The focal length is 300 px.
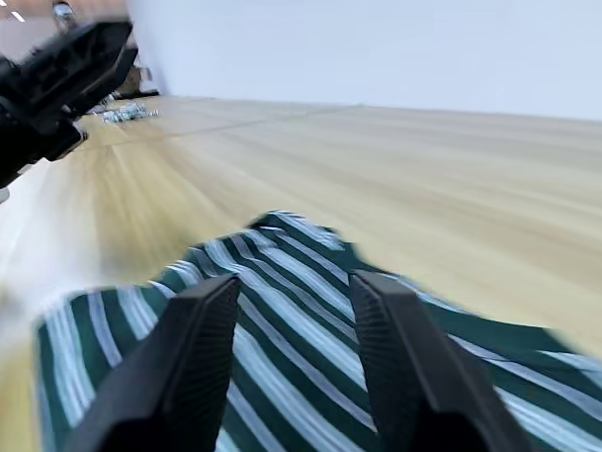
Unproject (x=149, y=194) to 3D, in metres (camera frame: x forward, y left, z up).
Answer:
(0.393, 0.195, 0.040)

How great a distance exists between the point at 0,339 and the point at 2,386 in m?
0.044

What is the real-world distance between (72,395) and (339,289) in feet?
0.478

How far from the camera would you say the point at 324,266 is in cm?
21.0

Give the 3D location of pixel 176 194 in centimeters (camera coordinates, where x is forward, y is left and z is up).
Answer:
(38.4, 15.7, 3.9)

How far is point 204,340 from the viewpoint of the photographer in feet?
0.223

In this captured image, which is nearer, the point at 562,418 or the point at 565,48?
the point at 562,418

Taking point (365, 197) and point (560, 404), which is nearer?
point (560, 404)

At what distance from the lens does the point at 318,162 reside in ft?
1.432

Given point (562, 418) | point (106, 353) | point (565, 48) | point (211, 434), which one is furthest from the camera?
point (565, 48)

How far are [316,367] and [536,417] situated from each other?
0.292ft

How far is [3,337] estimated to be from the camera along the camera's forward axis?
183mm

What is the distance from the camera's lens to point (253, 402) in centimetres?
12.9

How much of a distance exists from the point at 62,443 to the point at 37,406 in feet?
0.112

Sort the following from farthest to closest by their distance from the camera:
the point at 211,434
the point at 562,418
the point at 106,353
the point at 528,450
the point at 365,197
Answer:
the point at 365,197 → the point at 106,353 → the point at 562,418 → the point at 211,434 → the point at 528,450

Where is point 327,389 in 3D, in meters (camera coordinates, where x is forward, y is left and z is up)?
(0.130, -0.012, -0.073)

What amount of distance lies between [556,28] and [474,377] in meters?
0.636

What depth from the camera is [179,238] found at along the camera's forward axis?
27.8 centimetres

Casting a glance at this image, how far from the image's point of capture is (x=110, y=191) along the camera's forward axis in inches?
16.51

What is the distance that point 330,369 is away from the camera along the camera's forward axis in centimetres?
13.8

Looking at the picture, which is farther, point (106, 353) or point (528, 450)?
point (106, 353)

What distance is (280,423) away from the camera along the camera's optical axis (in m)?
0.119

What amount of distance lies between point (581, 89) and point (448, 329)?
0.541 m
